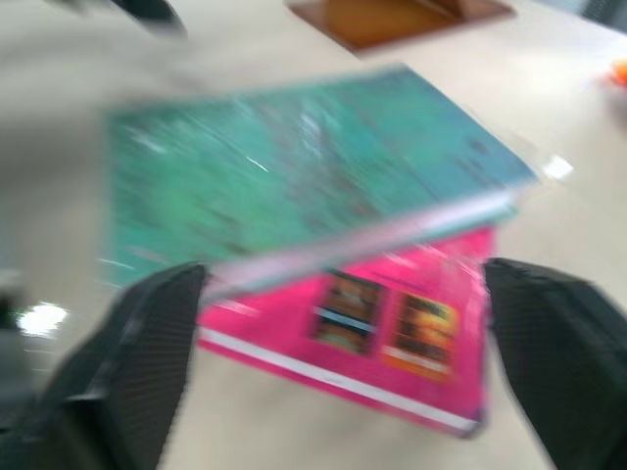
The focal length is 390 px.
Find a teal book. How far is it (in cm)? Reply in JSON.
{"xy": [222, 180], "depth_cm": 22.0}
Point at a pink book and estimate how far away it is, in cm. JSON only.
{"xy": [382, 332], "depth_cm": 19.8}
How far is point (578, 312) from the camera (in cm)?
6.7
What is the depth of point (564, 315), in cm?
6.7
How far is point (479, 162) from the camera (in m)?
0.24
